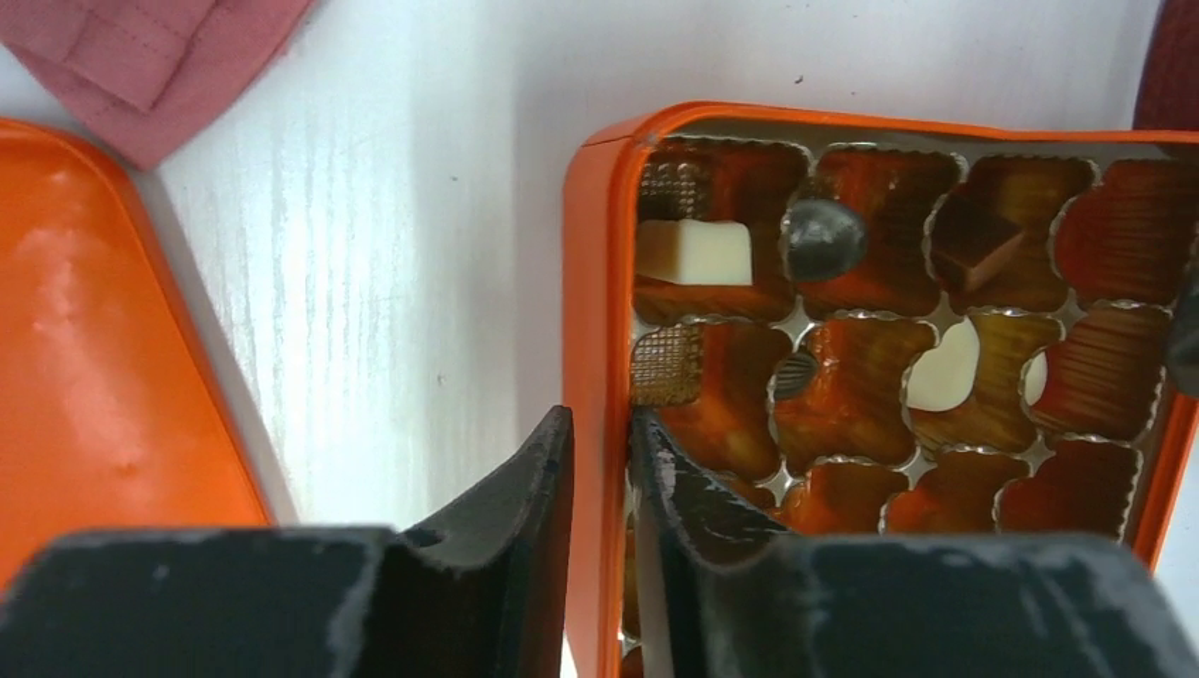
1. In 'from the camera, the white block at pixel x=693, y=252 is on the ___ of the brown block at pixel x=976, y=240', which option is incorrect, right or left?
right
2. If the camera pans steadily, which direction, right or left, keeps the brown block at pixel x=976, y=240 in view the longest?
right
